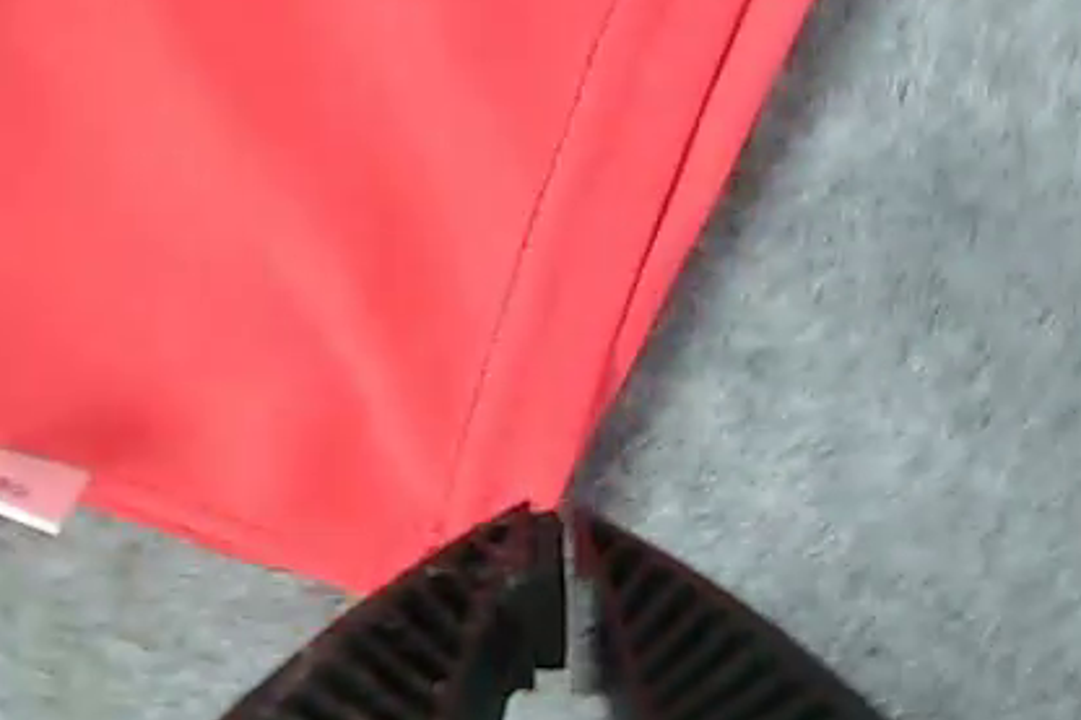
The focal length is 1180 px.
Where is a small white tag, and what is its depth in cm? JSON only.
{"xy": [19, 484], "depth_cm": 19.7}
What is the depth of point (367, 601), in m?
0.115
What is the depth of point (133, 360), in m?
0.194
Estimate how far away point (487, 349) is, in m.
0.195
